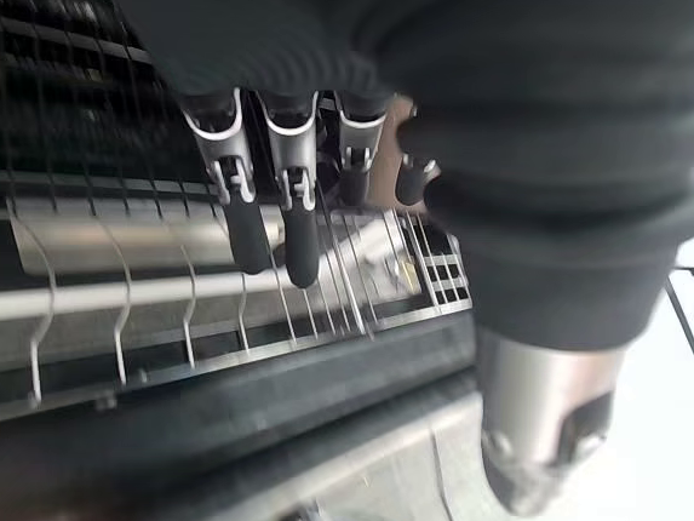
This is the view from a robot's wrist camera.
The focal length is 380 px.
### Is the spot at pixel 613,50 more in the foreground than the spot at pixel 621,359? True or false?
true

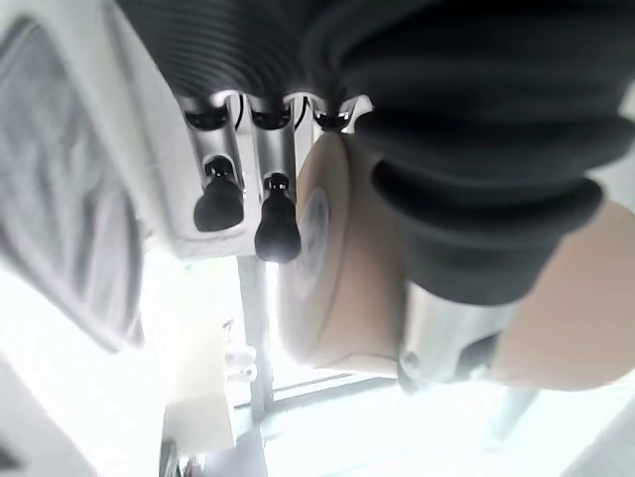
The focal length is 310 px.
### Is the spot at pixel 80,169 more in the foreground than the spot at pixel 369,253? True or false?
false

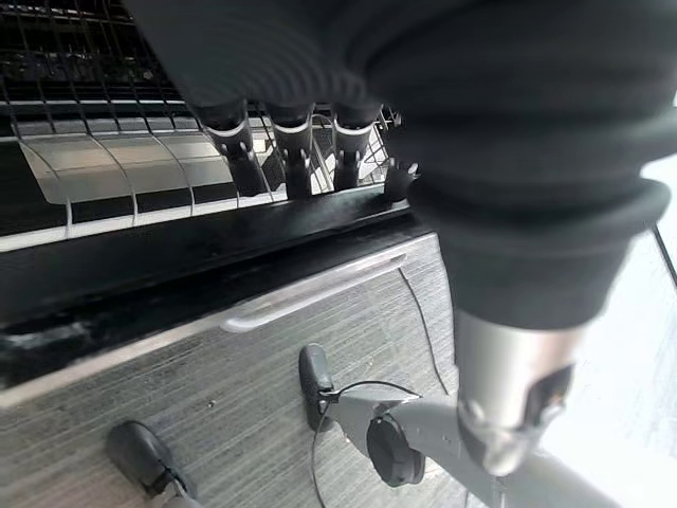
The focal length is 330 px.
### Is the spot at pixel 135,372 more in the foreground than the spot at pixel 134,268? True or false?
false

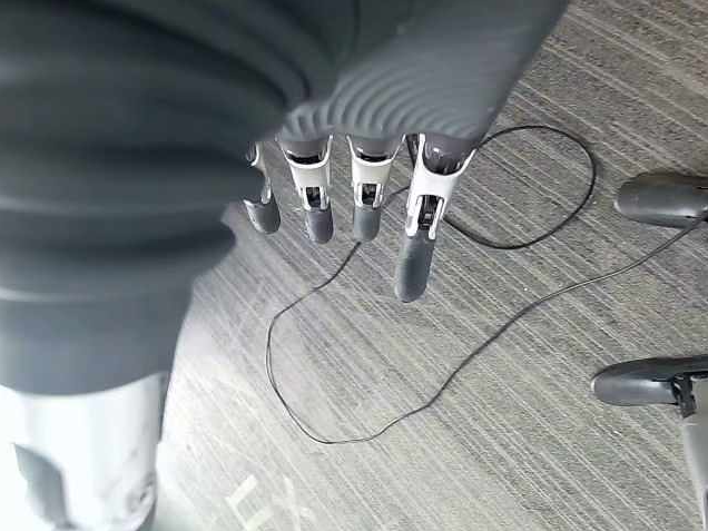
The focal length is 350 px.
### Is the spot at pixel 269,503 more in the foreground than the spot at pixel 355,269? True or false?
false

